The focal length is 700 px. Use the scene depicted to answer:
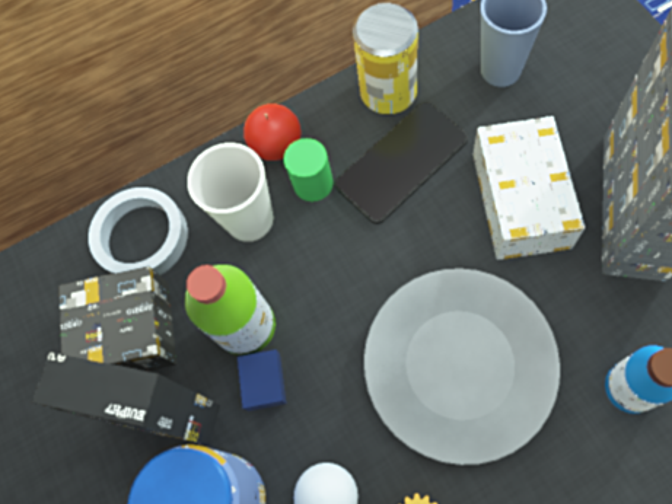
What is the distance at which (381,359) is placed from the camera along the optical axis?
690 mm

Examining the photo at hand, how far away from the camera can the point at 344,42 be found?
1260 mm

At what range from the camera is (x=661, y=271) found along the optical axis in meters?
0.675

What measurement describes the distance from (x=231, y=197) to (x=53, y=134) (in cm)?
47.5

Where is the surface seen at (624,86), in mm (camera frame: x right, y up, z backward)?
(332, 191, -777)

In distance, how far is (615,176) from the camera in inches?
27.04

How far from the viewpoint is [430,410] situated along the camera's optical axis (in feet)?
2.225

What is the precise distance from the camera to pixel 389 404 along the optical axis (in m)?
0.674

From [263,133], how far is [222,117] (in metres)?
0.552

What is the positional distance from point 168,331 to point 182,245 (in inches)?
3.82

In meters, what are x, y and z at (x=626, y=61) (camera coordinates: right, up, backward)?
(0.339, 0.223, -0.788)

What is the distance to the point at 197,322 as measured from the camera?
24.39 inches

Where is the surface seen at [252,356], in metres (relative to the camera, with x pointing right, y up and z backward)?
(-0.081, -0.101, -0.695)

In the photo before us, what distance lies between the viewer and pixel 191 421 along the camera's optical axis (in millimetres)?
629

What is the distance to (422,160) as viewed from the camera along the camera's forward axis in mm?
763

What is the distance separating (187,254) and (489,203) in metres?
0.328
